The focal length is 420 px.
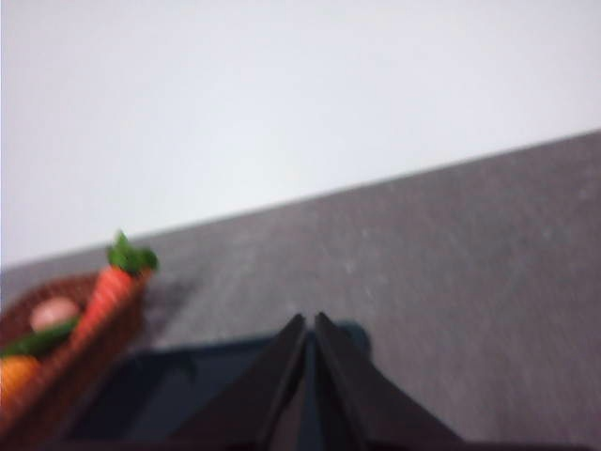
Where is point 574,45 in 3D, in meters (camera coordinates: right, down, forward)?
(0.396, -0.266, 0.630)

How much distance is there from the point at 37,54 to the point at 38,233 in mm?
379

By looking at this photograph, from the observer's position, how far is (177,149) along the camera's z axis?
2.588ft

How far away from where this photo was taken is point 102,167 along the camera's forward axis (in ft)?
2.71

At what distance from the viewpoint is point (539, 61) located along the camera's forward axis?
64.7 cm

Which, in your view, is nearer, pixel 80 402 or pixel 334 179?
pixel 80 402

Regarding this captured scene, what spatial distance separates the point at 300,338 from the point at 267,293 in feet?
1.36

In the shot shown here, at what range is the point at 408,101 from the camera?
69.7cm

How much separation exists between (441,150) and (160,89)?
1.637ft

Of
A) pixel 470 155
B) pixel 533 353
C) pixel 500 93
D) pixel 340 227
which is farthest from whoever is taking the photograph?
pixel 470 155

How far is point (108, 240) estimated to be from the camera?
902 millimetres

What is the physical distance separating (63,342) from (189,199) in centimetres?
37.9

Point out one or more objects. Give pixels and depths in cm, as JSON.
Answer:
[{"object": "corn", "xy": [15, 371], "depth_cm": 42.7}]

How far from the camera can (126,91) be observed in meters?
0.75

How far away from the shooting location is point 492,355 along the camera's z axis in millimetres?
324

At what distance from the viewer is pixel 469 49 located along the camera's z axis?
2.139 feet

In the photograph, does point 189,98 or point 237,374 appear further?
point 189,98

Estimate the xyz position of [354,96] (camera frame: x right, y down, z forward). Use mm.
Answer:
(77, -213, 705)
